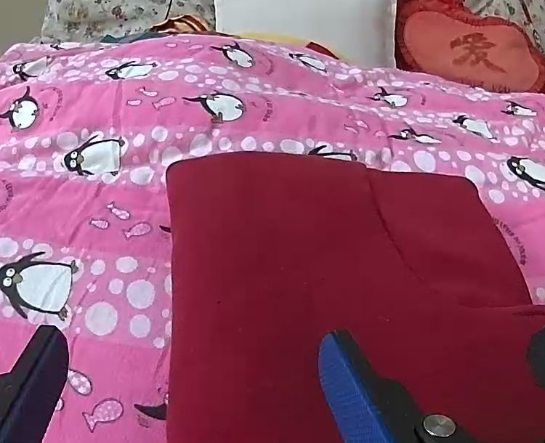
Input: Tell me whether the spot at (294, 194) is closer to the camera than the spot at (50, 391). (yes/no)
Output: no
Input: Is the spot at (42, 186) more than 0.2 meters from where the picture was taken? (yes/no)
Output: yes
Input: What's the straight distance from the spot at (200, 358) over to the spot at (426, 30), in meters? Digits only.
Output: 0.963
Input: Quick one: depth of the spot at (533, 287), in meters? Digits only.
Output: 0.276
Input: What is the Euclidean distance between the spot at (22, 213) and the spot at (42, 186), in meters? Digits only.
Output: 0.037
